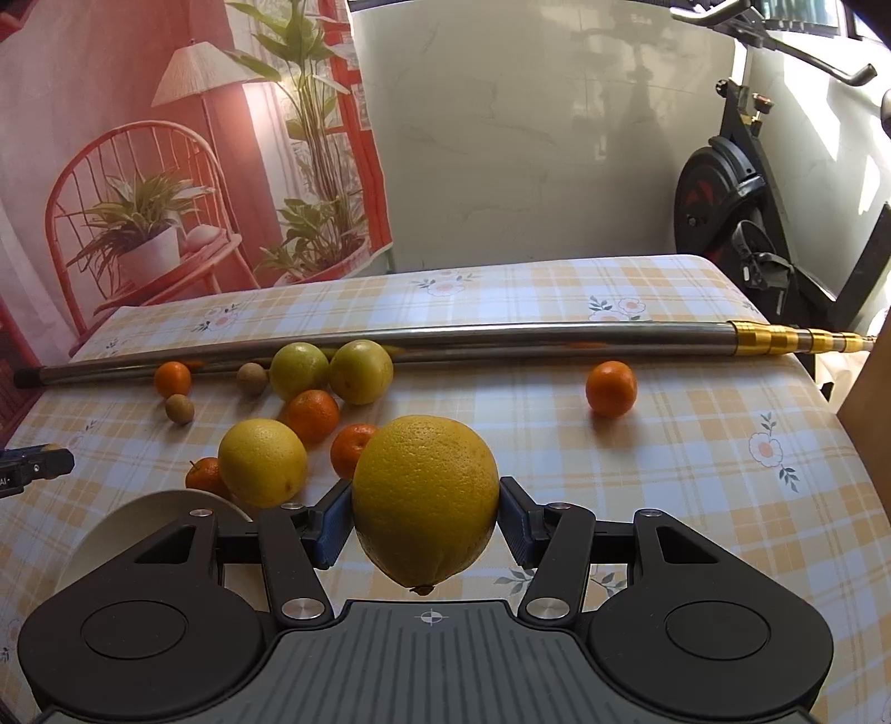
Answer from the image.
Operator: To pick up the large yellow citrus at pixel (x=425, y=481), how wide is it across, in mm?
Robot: roughly 42 millimetres
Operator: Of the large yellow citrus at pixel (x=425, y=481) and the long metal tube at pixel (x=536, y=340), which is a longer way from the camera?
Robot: the long metal tube
